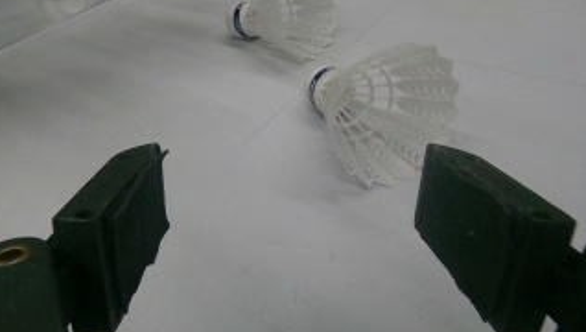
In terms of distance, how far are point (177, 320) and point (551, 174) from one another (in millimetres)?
175

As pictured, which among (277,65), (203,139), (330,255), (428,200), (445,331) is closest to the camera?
(428,200)

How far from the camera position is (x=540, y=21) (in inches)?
11.83

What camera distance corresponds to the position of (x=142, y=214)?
3.25 inches

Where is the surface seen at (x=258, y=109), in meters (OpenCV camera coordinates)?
(-0.021, -0.034, 0.240)

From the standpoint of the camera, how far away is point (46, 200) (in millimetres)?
194

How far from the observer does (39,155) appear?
220 millimetres

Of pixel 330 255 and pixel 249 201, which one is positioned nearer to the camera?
pixel 330 255

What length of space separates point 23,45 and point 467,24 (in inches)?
14.37

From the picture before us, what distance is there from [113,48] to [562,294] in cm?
33.0

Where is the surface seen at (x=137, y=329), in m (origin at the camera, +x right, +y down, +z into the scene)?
(-0.058, 0.061, 0.144)

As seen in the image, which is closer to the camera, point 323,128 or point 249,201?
point 249,201

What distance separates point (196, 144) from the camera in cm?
21.9

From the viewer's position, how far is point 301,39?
0.932 ft

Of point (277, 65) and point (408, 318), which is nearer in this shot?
point (408, 318)

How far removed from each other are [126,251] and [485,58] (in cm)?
26.4

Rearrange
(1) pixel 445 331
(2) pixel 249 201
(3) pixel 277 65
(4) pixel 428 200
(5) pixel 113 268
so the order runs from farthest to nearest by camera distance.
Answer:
1. (3) pixel 277 65
2. (2) pixel 249 201
3. (1) pixel 445 331
4. (4) pixel 428 200
5. (5) pixel 113 268

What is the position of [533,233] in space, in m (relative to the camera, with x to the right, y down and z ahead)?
(0.042, 0.012, 0.073)

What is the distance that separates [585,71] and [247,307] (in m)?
0.242

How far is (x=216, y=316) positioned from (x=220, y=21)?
0.870ft

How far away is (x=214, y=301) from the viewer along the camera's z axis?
0.496 ft

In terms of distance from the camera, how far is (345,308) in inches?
5.82

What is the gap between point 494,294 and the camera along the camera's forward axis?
8.1 centimetres
